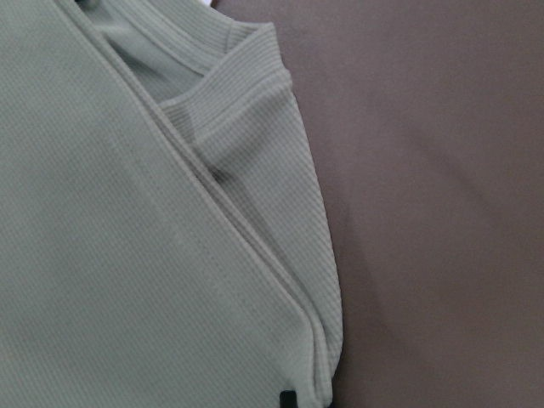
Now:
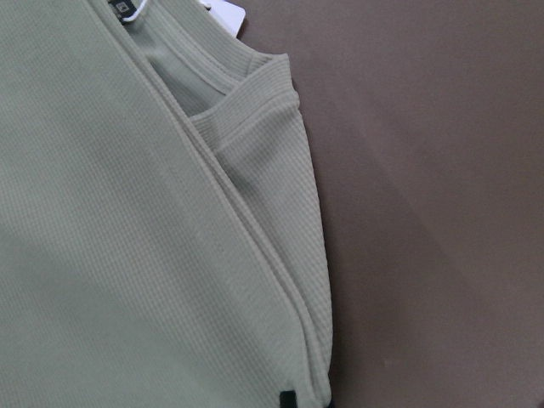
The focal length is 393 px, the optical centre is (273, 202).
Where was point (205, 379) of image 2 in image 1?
out of view
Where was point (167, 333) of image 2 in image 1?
out of view
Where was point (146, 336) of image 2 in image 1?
out of view
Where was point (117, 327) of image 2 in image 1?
out of view
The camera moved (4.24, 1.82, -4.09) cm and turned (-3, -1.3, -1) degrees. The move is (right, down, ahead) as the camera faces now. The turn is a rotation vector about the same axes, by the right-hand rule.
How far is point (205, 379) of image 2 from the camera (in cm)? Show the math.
Same point in image 1: out of view, so can't triangulate
Estimated depth ≈ 17.7 cm
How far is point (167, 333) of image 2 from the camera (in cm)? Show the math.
Same point in image 1: out of view, so can't triangulate
Estimated depth ≈ 18.0 cm
